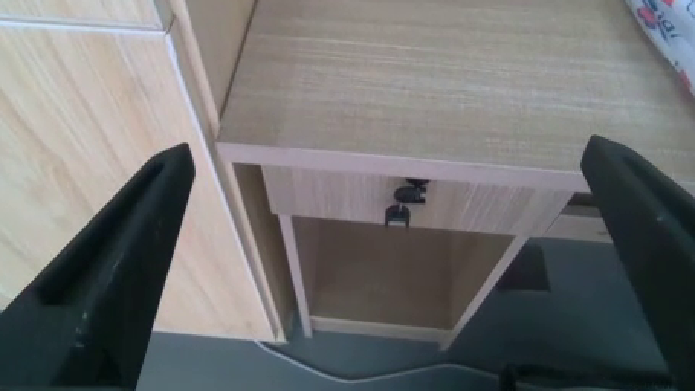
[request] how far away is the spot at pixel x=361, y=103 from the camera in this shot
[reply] 43.1 cm
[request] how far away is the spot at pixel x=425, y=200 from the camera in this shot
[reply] 48.1 cm
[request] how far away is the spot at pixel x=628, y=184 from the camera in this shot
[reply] 11.0 cm
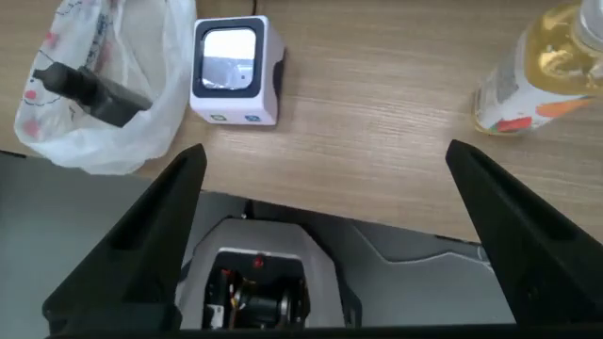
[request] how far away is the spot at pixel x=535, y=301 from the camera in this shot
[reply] 7.3 cm
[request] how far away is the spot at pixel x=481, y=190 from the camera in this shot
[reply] 9.7 cm
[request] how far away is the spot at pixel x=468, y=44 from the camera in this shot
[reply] 35.1 cm
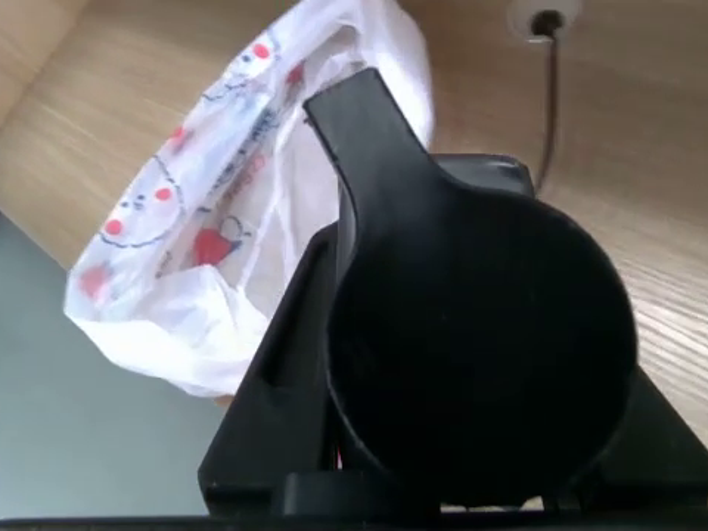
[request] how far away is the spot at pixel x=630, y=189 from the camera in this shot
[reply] 29.9 cm
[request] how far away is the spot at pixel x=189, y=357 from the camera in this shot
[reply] 29.4 cm
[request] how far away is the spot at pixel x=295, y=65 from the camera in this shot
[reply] 41.3 cm
